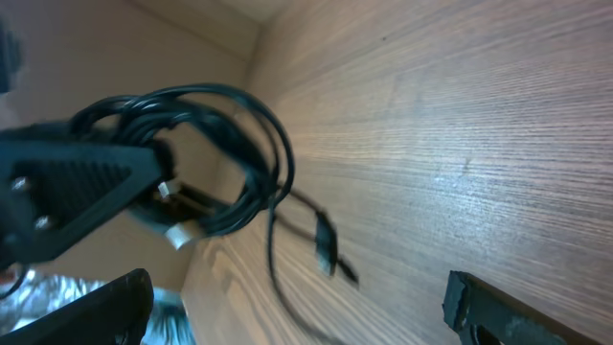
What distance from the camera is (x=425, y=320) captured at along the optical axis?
8.95 inches

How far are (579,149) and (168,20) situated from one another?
861mm

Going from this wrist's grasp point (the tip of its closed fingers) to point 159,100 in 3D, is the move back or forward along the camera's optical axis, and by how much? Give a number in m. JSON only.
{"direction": "forward", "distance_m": 0.059}

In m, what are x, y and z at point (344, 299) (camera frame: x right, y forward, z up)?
(0.040, 0.305, -0.126)

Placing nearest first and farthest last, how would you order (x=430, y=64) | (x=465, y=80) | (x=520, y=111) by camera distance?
1. (x=520, y=111)
2. (x=465, y=80)
3. (x=430, y=64)

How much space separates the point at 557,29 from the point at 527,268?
15.8 cm

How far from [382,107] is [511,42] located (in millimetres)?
129

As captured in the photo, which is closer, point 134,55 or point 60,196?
point 60,196

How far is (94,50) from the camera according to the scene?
28.19 inches

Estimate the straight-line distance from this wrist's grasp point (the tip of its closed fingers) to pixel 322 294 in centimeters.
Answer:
25.9

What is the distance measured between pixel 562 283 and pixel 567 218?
0.116 ft

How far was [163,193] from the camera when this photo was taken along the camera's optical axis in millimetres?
158

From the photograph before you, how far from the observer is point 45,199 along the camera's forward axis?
5.75 inches

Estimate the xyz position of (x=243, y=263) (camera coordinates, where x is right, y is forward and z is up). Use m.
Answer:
(-0.102, 0.532, -0.156)

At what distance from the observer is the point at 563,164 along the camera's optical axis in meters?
0.181

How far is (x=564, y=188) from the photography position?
0.582 ft

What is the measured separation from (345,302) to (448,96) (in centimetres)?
21.3

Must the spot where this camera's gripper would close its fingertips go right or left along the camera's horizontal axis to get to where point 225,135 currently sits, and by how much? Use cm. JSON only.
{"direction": "left", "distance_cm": 3.9}

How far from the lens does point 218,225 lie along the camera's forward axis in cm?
16.6

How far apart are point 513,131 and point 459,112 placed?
0.049m

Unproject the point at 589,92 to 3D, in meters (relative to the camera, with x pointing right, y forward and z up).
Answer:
(0.167, 0.180, 0.046)

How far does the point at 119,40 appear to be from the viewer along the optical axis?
73.5 cm

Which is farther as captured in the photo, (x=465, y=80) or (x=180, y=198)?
(x=465, y=80)

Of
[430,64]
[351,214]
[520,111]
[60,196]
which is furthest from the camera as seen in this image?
[351,214]

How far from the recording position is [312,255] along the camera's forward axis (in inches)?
14.52

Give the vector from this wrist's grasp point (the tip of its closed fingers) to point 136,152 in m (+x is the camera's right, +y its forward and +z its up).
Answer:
(-0.079, 0.051, 0.044)
